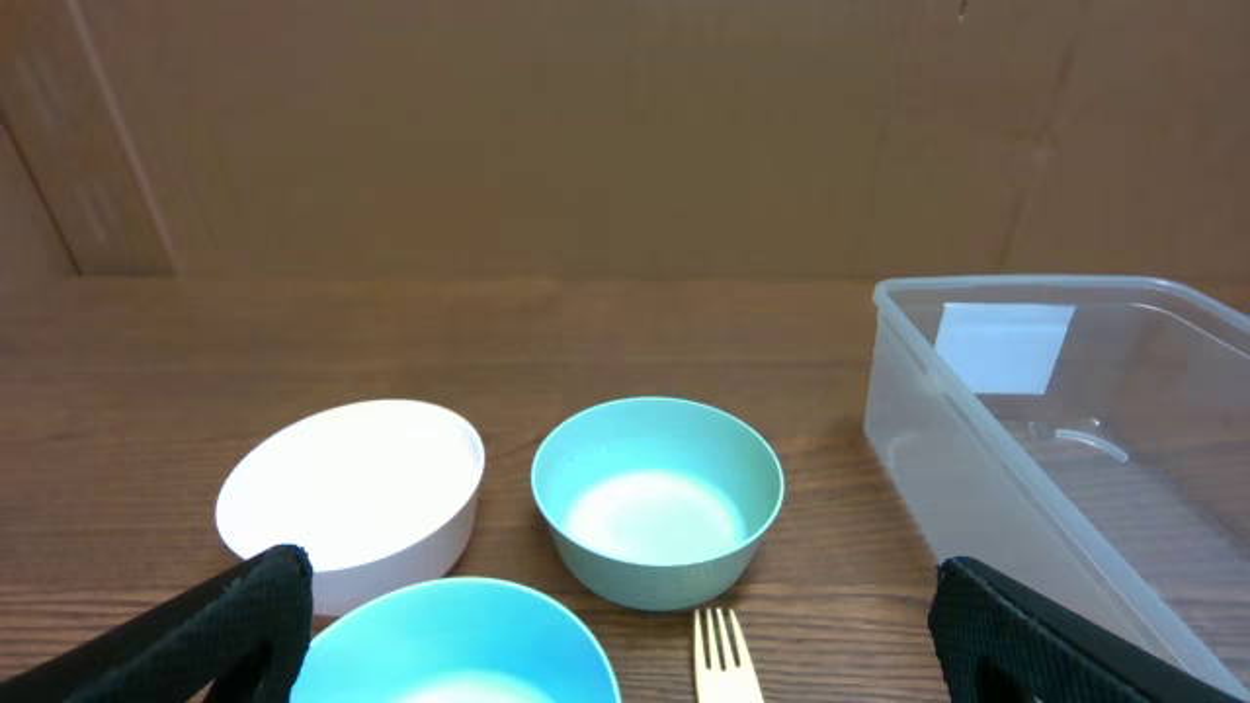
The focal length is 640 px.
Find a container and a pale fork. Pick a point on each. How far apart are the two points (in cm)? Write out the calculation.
Container: at (1057, 420), depth ~ 41.0 cm
Pale fork: at (727, 657), depth ~ 26.5 cm
Difference in the image plane ~ 25.3 cm
Depth difference = 41.0 - 26.5 = 14.5 cm
Distance = sqrt(difference in the image plane**2 + depth difference**2) = sqrt(25.3**2 + 14.5**2) = 29.2 cm
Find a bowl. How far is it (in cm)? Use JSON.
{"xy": [657, 479], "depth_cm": 35.5}
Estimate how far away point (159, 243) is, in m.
0.594
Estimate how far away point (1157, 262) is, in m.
0.617
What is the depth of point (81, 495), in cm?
35.3
